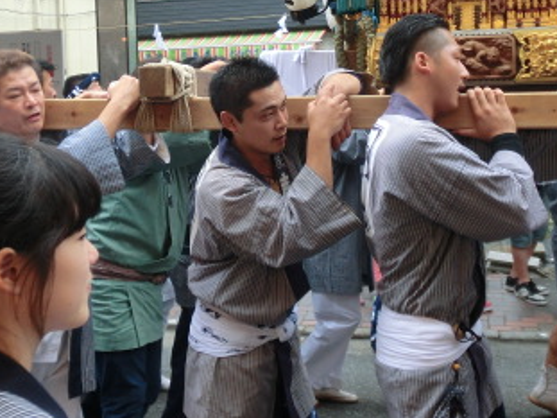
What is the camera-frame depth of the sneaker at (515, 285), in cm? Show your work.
Edge pixels: (505, 283), (548, 293)
Physical size across the view ≈ 29.9 cm
Apparent size = √((548 − 505)² + (293 − 283)²) = 44 px
Focal length ≈ 930 px
Depth = focal length × physical size ÷ apparent size = 930 × 29.9 ÷ 44 = 632.0 cm
